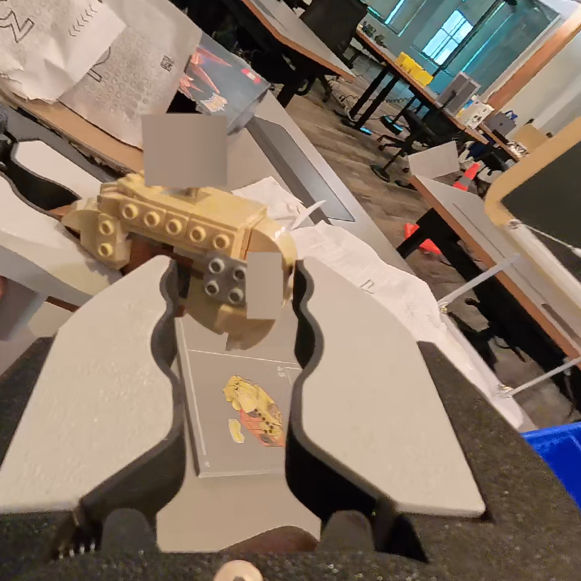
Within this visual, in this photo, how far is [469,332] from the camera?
256.6 centimetres

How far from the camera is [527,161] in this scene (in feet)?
2.002

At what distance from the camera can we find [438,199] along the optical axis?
1806mm

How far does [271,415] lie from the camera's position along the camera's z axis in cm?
33.6

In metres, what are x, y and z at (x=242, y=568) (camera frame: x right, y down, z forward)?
(-0.006, 0.034, 0.052)

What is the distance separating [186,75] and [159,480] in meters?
0.513

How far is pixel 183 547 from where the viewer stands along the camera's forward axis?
234 millimetres

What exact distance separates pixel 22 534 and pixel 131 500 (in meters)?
0.016

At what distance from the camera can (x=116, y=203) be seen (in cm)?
13.6

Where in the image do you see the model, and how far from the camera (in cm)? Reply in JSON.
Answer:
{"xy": [185, 224], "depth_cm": 13.3}

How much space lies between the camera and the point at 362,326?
3.94 inches

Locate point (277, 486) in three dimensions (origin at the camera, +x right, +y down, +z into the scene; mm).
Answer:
(-12, 137, 301)

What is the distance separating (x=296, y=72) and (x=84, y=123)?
8.577 ft

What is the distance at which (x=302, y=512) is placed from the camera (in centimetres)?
30.0

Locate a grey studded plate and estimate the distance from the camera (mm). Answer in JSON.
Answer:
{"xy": [224, 282], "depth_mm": 138}
